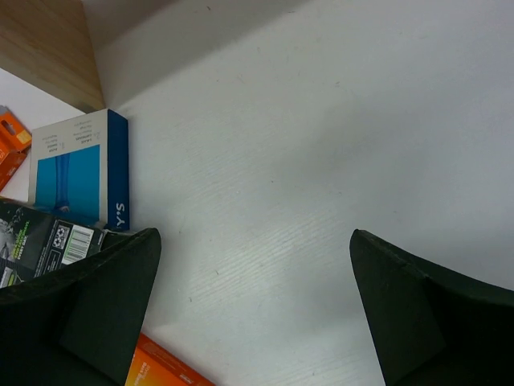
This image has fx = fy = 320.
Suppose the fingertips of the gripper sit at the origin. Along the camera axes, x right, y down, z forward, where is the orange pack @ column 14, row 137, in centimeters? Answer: (-31.6, -9.1, 26.6)
